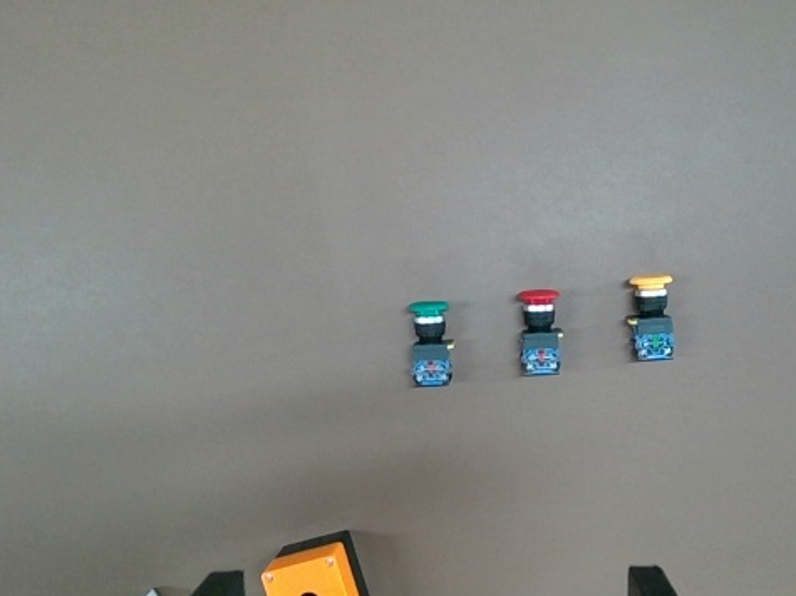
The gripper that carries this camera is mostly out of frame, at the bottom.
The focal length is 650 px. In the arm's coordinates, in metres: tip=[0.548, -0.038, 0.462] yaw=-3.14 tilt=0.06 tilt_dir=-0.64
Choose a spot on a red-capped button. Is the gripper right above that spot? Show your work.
Red-capped button: pixel (537, 295)
Spot straight below the gripper: (485, 366)
Error right in the image ≈ 0.048 m
Error up in the image ≈ 0.069 m
Image right, in the arm's axes = (cos(yaw), sin(yaw)) = (cos(-3.14), sin(-3.14)) = (-1.000, -0.002)
Image up, in the arm's axes = (-sin(yaw), cos(yaw)) = (0.002, -1.000)
Move = error right × image right + error up × image up = 0.048 × (-1.000, -0.002) + 0.069 × (0.002, -1.000) = (-0.048, -0.069) m
New position = tip + move = (0.548, -0.038) + (-0.048, -0.069) = (0.500, -0.107) m
Length of the move = √((-0.048)² + (-0.069)²) = 0.084 m
Lined up (within 0.02 m)? 0.084 ≥ 0.02, so no
